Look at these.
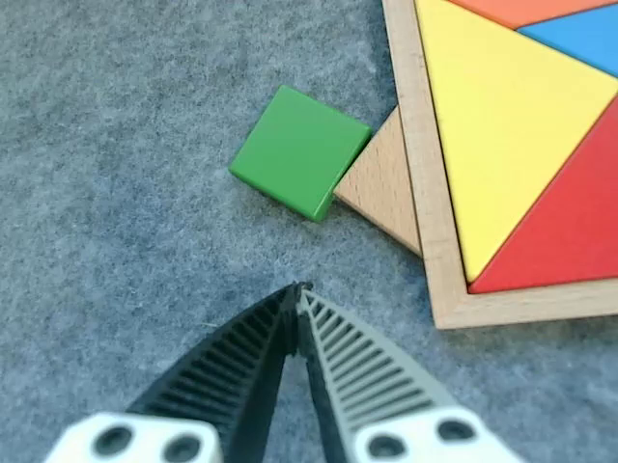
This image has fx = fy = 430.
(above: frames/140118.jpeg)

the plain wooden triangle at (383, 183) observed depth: 0.138 meters
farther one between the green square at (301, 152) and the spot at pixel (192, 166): the spot at pixel (192, 166)
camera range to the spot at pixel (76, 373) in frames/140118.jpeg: 0.165 meters
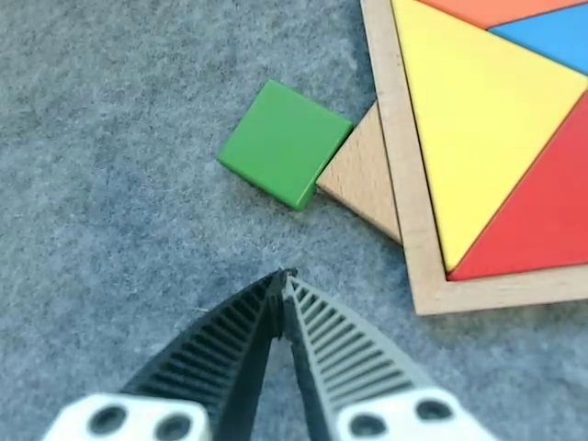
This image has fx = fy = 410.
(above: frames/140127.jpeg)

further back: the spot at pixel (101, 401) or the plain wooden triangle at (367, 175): the plain wooden triangle at (367, 175)
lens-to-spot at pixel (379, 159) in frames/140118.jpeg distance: 0.139 meters
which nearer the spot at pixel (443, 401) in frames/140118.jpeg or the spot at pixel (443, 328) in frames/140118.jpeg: the spot at pixel (443, 401) in frames/140118.jpeg
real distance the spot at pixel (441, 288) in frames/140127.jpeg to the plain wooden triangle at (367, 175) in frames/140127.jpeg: 0.041 meters
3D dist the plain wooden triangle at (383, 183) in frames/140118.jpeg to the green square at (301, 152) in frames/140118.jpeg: 0.029 meters
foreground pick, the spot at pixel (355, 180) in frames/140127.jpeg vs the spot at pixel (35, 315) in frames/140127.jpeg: the spot at pixel (355, 180) in frames/140127.jpeg
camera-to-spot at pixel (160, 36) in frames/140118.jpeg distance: 0.183 meters
